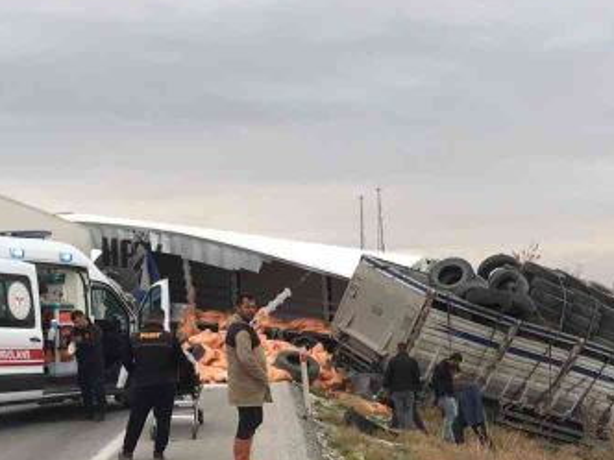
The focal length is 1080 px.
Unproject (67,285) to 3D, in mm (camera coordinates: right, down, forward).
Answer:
(-3272, 775, 14856)

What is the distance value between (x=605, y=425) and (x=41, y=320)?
1019 centimetres

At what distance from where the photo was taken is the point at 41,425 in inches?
558

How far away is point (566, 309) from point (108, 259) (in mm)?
12297

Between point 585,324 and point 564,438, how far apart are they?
7.15ft

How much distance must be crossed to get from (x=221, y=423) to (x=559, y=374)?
743 centimetres

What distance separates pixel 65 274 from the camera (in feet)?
48.8

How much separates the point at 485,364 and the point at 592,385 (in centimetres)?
206

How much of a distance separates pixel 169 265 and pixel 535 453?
15892 millimetres

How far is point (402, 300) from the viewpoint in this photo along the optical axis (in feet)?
63.5

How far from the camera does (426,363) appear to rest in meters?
18.9

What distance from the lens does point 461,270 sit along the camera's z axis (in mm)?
20131

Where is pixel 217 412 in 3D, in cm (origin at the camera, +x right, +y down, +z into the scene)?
(-129, 263, 1533)

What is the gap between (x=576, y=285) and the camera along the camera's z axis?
797 inches

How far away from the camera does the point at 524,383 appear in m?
18.8

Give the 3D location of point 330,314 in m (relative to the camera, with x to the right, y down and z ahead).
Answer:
(0.63, 2.30, 28.92)

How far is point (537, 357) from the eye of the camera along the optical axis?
1885 centimetres

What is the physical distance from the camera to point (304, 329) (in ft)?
82.4
